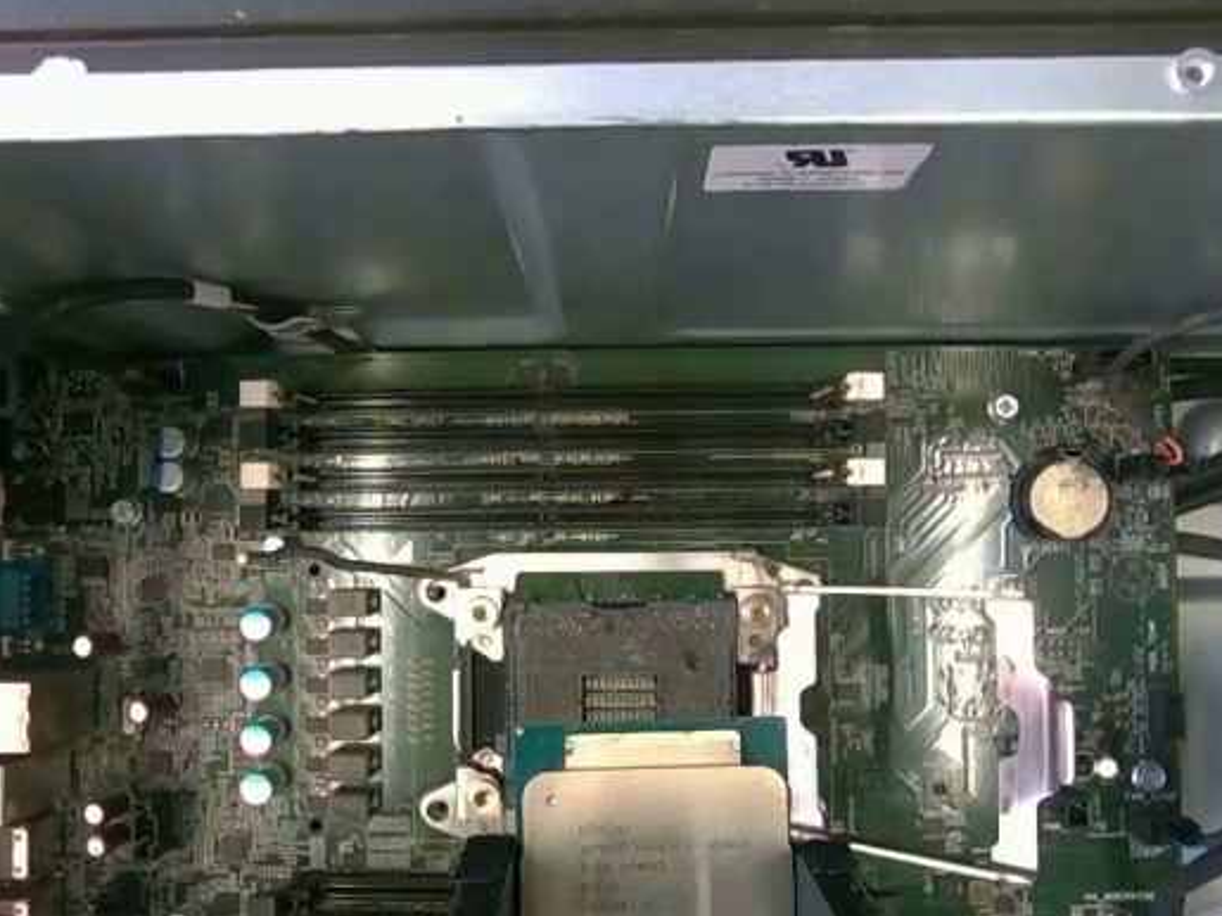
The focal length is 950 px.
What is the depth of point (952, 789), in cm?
23.9
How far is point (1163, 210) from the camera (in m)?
0.148
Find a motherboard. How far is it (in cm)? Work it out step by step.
Position in the image: (902, 551)
Opposite edges: (89, 698), (1176, 674)
Apparent size = √((1176 − 89)² + (698 − 674)²) = 1087 px
Physical size ≈ 28.1 cm
Depth = focal length × physical size / apparent size = 950 × 28.1 / 1087 = 24.6 cm
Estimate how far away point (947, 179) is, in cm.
13.8
